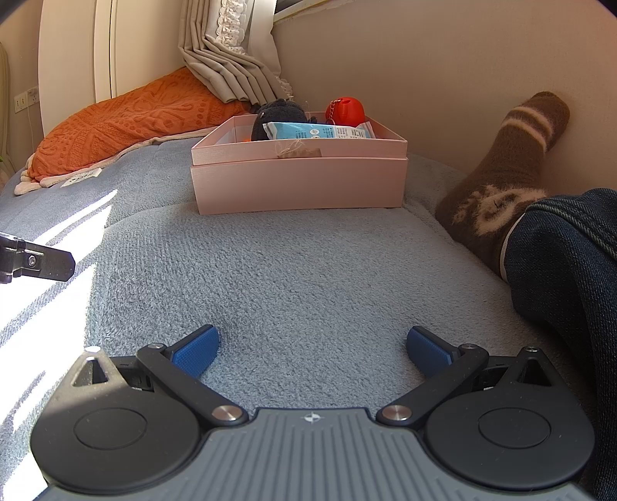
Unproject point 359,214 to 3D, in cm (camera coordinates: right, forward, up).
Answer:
(4.4, 26.0, 4.2)

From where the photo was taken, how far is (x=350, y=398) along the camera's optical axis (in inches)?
4.50

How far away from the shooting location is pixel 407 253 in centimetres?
21.0

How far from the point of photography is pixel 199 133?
0.547 m

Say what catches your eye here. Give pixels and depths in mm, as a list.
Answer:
- blue blanket (289, 277): 184 mm

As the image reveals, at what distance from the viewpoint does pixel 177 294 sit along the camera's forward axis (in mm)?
169

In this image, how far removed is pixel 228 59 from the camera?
568 millimetres

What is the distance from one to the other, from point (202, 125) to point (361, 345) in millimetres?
610

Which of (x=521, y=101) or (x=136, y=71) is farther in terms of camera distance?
(x=136, y=71)

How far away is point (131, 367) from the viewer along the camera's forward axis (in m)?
0.072

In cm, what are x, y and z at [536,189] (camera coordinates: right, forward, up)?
(18.3, 17.7, 5.7)

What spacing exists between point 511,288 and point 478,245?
61 millimetres

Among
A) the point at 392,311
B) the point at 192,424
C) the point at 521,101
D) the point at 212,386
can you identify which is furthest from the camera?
the point at 521,101

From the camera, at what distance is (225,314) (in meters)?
0.156

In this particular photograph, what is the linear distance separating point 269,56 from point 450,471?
886 millimetres

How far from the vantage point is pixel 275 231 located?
232 mm

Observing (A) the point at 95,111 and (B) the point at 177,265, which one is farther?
(A) the point at 95,111

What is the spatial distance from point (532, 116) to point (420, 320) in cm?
22.9
